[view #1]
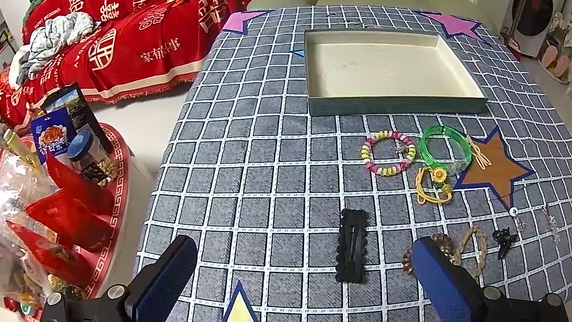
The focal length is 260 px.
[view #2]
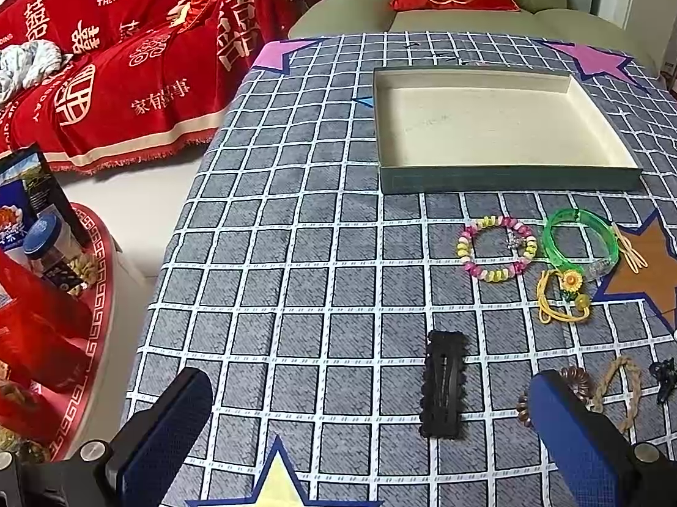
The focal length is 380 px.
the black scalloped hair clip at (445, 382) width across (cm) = 2.9
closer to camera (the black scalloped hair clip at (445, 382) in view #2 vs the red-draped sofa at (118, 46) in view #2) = black scalloped hair clip
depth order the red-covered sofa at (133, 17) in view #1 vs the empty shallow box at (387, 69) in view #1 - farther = red-covered sofa
